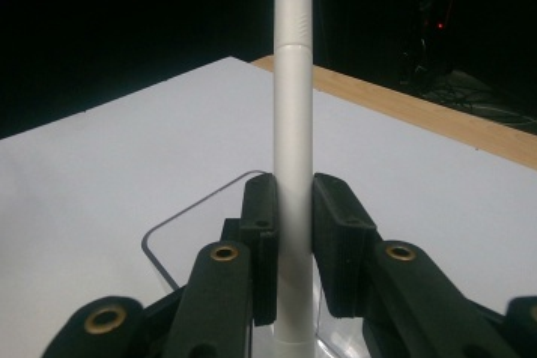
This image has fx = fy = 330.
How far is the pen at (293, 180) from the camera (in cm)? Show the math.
True size ≈ 1.0 cm
Endpoints: (276, 180), (312, 180)
Apparent size = 312 - 276 = 36 px
Depth = focal length × true size / apparent size = 330 × 1.0 / 36 = 9.2 cm
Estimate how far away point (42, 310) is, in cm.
21.7
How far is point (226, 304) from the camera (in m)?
0.05
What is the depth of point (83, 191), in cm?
31.2
